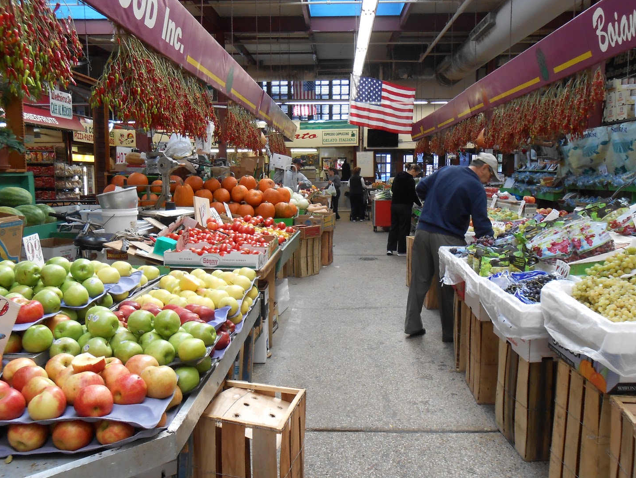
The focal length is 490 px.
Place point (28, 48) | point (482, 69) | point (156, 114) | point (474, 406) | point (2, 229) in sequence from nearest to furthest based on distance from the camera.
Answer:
point (28, 48), point (2, 229), point (474, 406), point (156, 114), point (482, 69)

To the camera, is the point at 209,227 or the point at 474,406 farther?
the point at 209,227

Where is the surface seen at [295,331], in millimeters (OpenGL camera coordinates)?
(-235, -973, -5144)

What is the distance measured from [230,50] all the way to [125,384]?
16086 mm

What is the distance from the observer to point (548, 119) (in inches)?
252

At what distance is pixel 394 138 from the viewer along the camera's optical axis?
19613 millimetres

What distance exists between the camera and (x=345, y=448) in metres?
2.95

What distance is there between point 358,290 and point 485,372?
11.6 feet

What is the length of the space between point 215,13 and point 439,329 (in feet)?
34.1

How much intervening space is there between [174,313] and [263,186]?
18.6 feet

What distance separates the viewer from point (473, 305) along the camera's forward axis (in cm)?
350

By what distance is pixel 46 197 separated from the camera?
13.6 m

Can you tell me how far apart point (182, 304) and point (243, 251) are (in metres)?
1.60

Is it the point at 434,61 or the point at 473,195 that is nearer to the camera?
the point at 473,195

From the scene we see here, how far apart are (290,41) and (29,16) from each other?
14469 millimetres

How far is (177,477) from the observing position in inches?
78.1

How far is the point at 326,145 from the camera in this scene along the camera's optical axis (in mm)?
20742

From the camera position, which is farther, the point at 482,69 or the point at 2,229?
the point at 482,69

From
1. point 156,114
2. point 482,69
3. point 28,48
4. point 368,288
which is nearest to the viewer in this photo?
point 28,48

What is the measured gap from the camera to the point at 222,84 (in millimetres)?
6923

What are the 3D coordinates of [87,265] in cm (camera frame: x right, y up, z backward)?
(-118, -13, -251)

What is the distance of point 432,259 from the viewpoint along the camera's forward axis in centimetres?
480

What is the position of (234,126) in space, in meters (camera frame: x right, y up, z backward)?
(-1.44, 1.94, -8.47)
